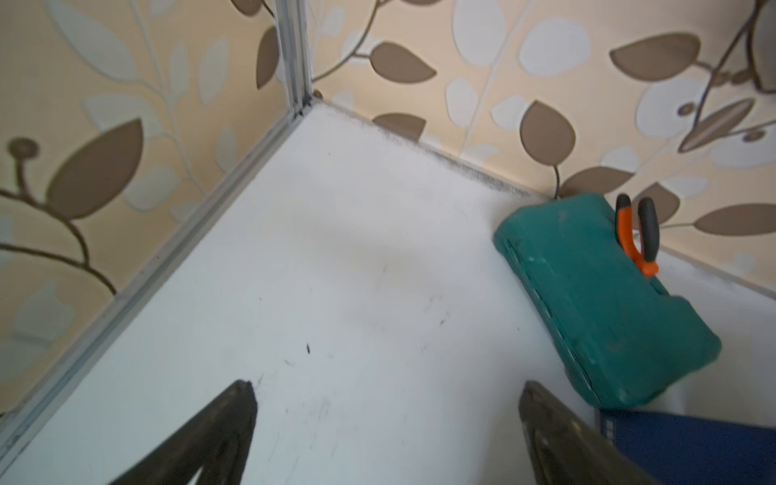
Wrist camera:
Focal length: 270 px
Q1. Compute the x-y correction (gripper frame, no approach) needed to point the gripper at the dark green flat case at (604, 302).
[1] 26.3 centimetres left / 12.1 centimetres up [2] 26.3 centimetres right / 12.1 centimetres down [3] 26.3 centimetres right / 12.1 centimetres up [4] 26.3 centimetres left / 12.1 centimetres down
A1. 2

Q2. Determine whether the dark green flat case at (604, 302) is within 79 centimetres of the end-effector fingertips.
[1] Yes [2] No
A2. 1

